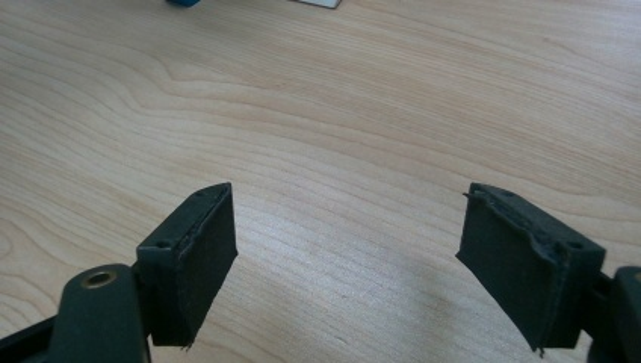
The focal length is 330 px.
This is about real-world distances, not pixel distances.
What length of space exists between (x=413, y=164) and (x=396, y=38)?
0.09m

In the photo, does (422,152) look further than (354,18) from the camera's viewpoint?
No

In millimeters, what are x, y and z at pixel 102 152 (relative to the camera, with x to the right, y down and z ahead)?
(-114, -16, 172)

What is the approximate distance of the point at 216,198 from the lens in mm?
84

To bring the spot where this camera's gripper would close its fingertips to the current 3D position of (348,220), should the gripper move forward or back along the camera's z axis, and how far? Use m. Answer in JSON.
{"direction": "forward", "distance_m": 0.030}

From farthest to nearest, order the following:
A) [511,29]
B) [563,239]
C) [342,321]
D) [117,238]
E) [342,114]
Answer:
[511,29]
[342,114]
[117,238]
[342,321]
[563,239]

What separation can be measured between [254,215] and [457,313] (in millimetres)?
91

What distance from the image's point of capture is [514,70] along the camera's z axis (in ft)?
0.58

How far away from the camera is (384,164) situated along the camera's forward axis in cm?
15.5

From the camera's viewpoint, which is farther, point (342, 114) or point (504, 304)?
point (342, 114)

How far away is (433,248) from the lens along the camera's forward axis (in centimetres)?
13.3

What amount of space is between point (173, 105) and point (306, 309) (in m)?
0.13

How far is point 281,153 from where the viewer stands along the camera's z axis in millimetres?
162

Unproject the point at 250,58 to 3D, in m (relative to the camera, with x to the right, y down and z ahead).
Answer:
(-0.042, -0.075, 0.198)

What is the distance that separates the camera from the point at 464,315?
0.394ft

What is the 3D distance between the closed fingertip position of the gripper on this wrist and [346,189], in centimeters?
3.8

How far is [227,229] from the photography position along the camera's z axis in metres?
0.09

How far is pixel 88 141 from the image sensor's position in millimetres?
176

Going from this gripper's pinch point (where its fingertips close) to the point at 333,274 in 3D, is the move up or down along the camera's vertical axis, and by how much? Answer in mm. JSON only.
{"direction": "down", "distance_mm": 29}

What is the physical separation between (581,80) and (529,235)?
0.492ft

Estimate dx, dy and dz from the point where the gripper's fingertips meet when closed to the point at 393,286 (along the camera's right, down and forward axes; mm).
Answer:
(20, 32, 15)

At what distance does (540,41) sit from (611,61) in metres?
0.04

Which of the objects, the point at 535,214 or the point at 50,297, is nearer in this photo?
the point at 535,214

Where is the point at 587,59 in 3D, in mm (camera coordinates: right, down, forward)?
(145, -66, 176)

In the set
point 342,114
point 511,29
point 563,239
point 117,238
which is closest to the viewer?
point 563,239

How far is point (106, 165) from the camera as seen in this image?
16.7cm

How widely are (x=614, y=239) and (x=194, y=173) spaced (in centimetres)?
18.3
